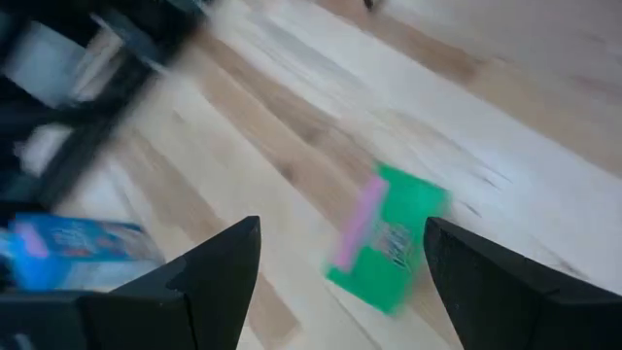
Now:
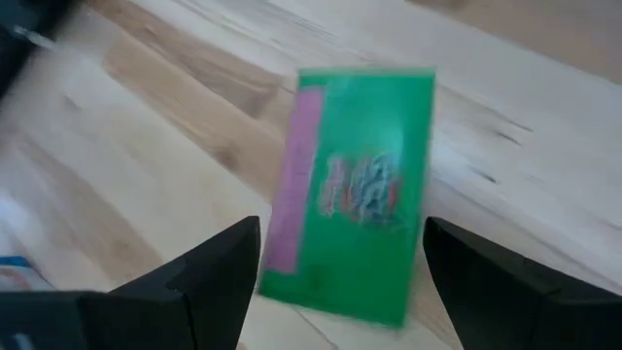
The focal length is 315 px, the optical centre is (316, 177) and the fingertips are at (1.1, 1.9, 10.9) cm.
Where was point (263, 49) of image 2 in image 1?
[323, 96]
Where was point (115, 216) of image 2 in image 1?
[203, 203]
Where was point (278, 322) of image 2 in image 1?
[317, 292]
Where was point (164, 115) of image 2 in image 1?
[244, 133]
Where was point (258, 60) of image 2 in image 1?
[319, 104]
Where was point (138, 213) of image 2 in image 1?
[220, 203]
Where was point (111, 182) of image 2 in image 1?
[203, 178]
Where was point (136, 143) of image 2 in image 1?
[223, 153]
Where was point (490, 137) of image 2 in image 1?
[478, 182]
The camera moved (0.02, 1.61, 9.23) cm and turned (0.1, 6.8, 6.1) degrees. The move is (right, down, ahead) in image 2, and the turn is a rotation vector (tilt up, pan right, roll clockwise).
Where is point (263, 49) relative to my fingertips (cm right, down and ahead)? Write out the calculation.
In image 1: (323, 96)
Lens distortion: small
With the camera's turn undone = (323, 96) rotated by (-0.1, -6.8, -6.1) degrees = (277, 98)
Disparity in y = 98 − 49 = 49 px
Pixels from centre = 98 − 177 = -79 px
Depth = (focal length × move down − pixels from centre × move ahead) / disparity = (315 × 1.61 − (-79) × 9.23) / 49 = (507.15 − (-729.17)) / 49 = 1236.32 / 49 = 25.2 cm
Right of the camera = (x − centre x) × depth / focal length = (263 − 316) × 25.2 / 315 = -4.2 cm
Down from the camera = (y − centre y) × depth / focal length = (49 − 177) × 25.2 / 315 = -10.2 cm
From the fingertips = (right, down, depth) − fingertips = (-4.2, -10.2, 25.2) − (1.1, 1.9, 10.9) = (-5.3, -12.1, 14.3) cm
Would closing now pinch that exact spot? no
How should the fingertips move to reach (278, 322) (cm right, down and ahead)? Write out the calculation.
In image 1: (317, 292)
Lens distortion: small
With the camera's turn undone = (317, 292) rotated by (-0.1, -6.8, -6.1) degrees = (292, 294)
Disparity in y = 294 − 322 = -28 px
Pixels from centre = 294 − 177 = 117 px
Depth = (focal length × move down − pixels from centre × move ahead) / disparity = (315 × 1.61 − 117 × 9.23) / (-28) = (507.15 − 1079.91) / (-28) = -572.76 / (-28) = 20.5 cm
Right of the camera = (x − centre x) × depth / focal length = (278 − 316) × 20.5 / 315 = -2.5 cm
Down from the camera = (y − centre y) × depth / focal length = (322 − 177) × 20.5 / 315 = 9.4 cm
From the fingertips = (right, down, depth) − fingertips = (-2.5, 9.4, 20.5) − (1.1, 1.9, 10.9) = (-3.6, 7.5, 9.6) cm
Would closing now pinch that exact spot? no
